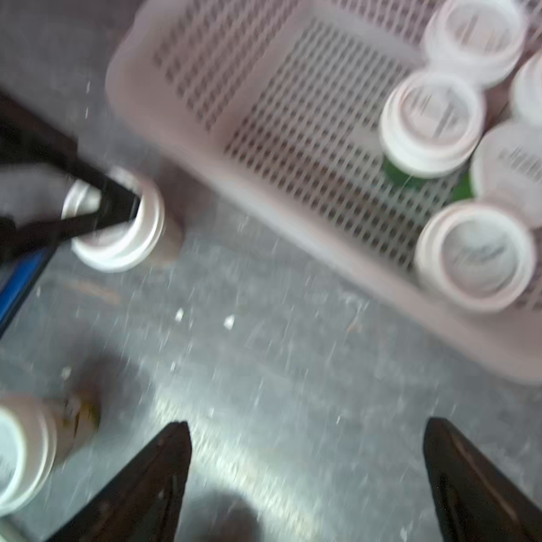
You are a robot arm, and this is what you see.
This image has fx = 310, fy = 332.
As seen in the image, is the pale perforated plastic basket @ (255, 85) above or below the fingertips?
above
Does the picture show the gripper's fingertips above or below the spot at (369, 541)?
above
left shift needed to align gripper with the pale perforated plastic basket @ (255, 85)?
yes
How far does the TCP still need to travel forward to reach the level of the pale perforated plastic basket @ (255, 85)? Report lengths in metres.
0.294 m
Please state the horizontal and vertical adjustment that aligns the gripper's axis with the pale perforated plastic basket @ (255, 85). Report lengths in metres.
left: 0.051 m, up: 0.102 m
